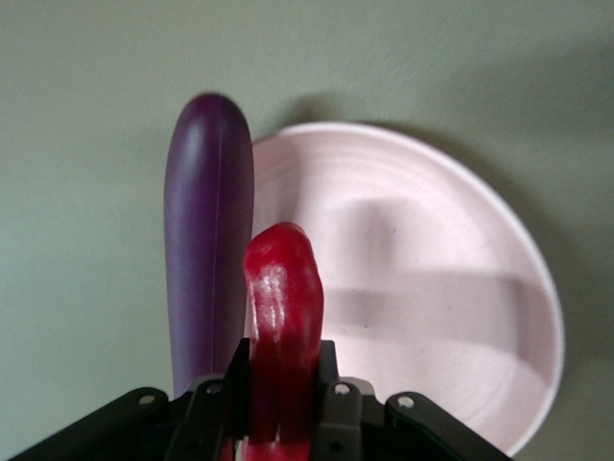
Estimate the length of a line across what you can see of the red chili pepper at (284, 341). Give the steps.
True size ≈ 2.5 cm
Edge pixels: (249, 341), (320, 341)
Size in the image = 320 - 249 = 71 px
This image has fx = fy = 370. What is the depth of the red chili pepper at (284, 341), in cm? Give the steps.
Distance = focal length * true size / size in the image = 370 * 2.5 / 71 = 13.0 cm
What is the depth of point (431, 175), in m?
0.16
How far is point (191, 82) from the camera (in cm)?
20.7
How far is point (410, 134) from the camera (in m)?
0.17
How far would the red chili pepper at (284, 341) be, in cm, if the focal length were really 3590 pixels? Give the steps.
Distance = focal length * true size / size in the image = 3590 * 2.5 / 71 = 126.4 cm
